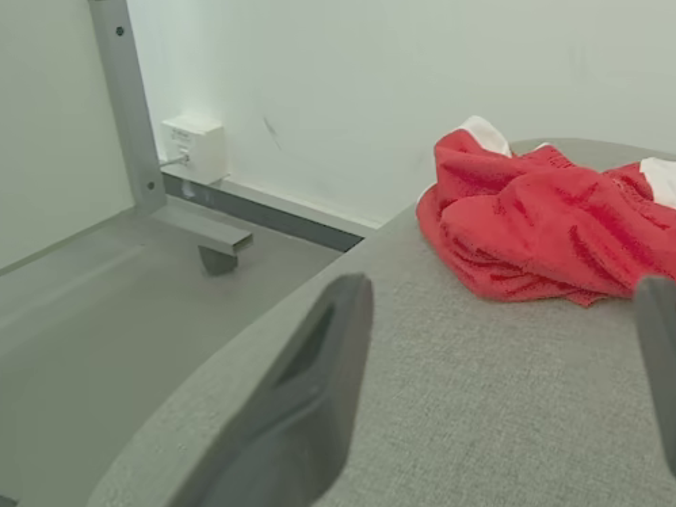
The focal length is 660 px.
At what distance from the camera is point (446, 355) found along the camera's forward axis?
1.047ft

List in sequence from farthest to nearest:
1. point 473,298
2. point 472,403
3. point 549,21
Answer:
point 549,21, point 473,298, point 472,403

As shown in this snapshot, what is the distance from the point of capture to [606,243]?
0.320 metres

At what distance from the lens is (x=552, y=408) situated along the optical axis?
0.277 metres

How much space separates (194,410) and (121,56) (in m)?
0.746

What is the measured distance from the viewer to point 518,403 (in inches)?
11.15

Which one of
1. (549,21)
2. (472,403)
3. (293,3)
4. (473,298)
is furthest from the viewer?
(293,3)

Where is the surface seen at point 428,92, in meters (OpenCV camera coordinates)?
(0.120, -0.209, 0.848)

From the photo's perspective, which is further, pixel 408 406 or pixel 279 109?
pixel 279 109

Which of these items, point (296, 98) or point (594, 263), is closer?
point (594, 263)

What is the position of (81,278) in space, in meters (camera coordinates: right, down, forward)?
(-0.382, 0.040, 1.098)

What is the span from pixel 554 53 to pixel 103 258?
785 mm

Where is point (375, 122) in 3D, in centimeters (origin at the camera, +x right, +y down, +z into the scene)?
(5.6, -18.2, 91.8)

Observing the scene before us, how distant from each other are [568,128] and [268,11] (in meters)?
0.456

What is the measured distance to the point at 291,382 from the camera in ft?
0.284

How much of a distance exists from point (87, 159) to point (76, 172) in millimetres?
24

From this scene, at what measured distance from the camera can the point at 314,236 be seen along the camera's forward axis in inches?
42.97

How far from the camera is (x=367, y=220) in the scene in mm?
999

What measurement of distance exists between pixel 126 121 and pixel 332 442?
3.168 feet

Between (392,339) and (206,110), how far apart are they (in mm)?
850

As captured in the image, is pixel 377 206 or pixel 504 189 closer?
pixel 504 189

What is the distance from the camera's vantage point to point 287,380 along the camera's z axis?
0.088 metres

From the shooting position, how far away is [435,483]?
0.258m
